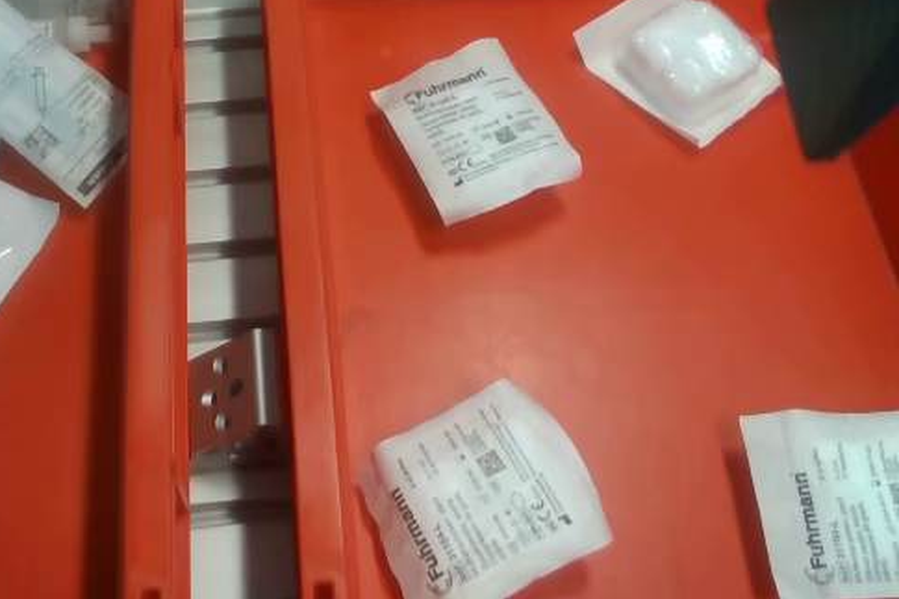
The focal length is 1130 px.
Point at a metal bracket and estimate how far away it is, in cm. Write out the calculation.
Pixel: (234, 379)
Endpoints: (235, 338), (235, 460)
Span in the image = 460 - 338 = 122 px
Actual span ≈ 5.0 cm
Depth = focal length * actual span / span in the image = 1130 * 5.0 / 122 = 46.3 cm
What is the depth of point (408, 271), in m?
0.510
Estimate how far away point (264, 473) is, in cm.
46.5
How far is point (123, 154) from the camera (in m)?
0.525
